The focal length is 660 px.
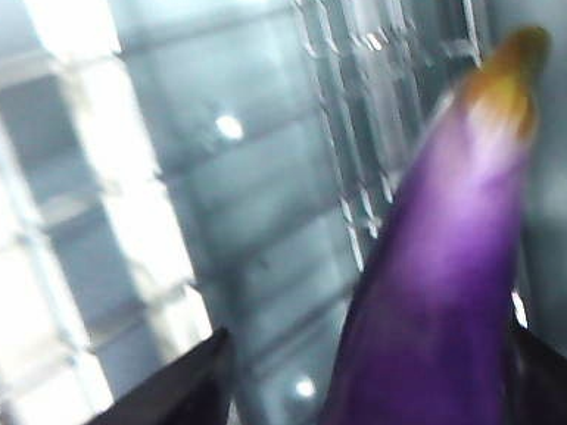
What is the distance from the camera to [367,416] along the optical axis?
0.350 ft

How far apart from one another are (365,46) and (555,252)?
0.125m

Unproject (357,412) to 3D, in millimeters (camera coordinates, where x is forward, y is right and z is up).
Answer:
(108, 12, -32)

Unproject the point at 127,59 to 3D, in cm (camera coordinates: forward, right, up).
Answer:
(19.8, -4.5, 4.4)

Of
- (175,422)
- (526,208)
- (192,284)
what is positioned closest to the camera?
(175,422)

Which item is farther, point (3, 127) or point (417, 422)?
point (3, 127)

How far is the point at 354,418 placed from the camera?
10.8 cm

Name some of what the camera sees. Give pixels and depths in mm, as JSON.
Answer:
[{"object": "eggplant", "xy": [429, 324], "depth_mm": 108}]

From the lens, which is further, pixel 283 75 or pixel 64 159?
pixel 283 75

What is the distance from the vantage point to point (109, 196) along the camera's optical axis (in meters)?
0.198

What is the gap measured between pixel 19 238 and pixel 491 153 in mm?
127

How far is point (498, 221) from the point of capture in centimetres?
11.2

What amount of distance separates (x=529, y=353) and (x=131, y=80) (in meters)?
0.140

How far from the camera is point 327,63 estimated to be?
247 millimetres

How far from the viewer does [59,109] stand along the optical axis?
0.187 meters

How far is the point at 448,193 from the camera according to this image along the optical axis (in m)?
0.114

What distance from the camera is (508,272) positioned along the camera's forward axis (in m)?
0.114

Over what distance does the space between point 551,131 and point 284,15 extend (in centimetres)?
12.0
